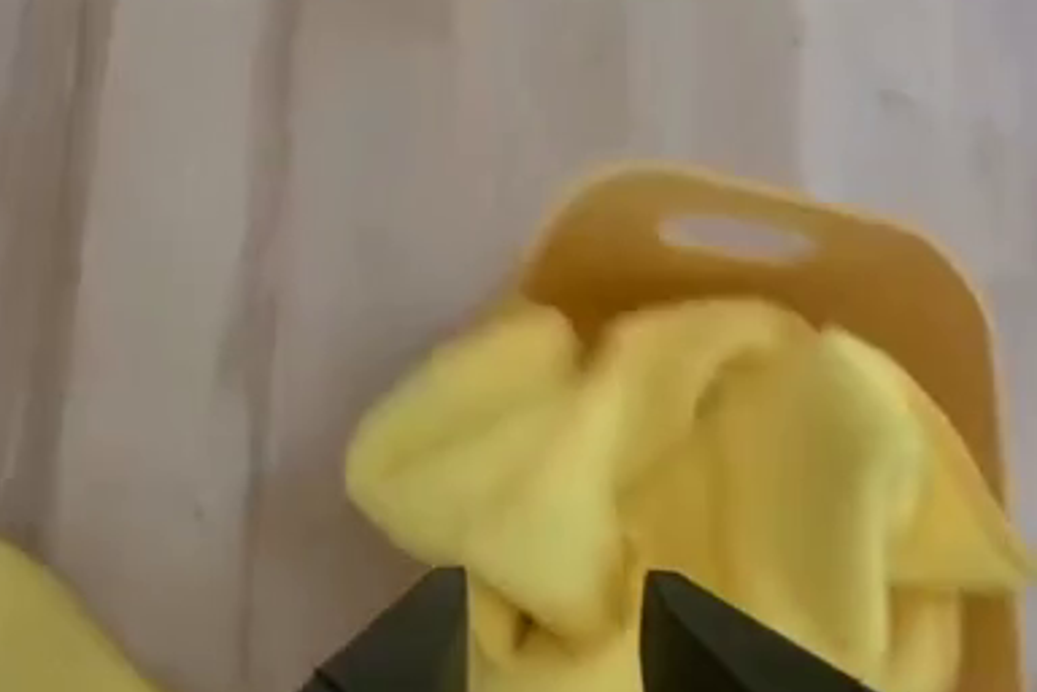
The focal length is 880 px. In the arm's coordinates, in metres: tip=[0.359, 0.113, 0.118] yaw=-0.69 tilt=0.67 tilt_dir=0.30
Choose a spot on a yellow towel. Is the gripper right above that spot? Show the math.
Yellow towel: at (700, 441)
Spot straight below the gripper: (333, 604)
Offset right in the picture: about 0.065 m
Offset up in the picture: about 0.036 m
Picture right, in the arm's axes = (cos(yaw), sin(yaw)) = (cos(-0.69), sin(-0.69)) = (0.771, -0.637)
Picture up, in the arm's axes = (-sin(yaw), cos(yaw)) = (0.637, 0.771)
Move = offset right * picture right + offset up * picture up = 0.065 * (0.771, -0.637) + 0.036 * (0.637, 0.771) = (0.073, -0.014) m
Target = tip + move = (0.359, 0.113) + (0.073, -0.014) = (0.432, 0.099) m
Length of the move = sqrt(0.073^2 + (-0.014)^2) = 0.074 m
Lined up (within 0.02 m)? 0.074 >= 0.02, so no
